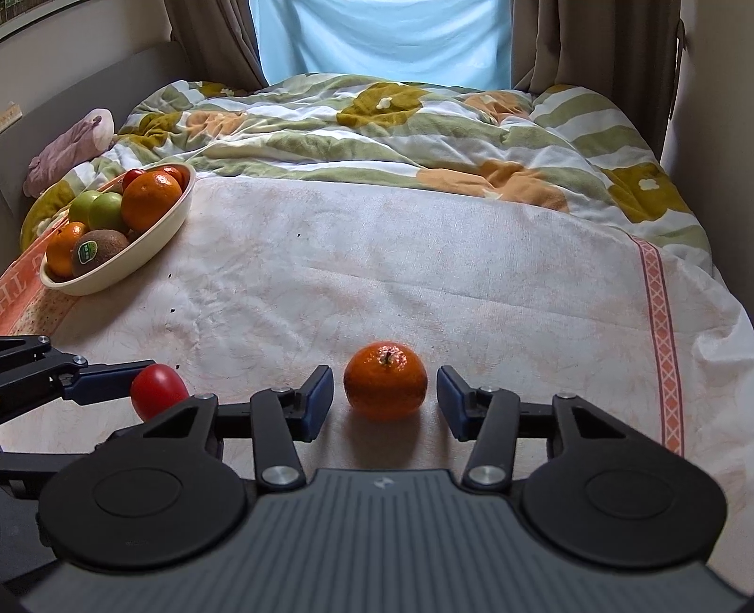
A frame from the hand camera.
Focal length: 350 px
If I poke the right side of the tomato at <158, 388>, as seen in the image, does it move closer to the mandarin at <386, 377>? No.
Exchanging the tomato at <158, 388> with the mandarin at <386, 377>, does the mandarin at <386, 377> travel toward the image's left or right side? Left.
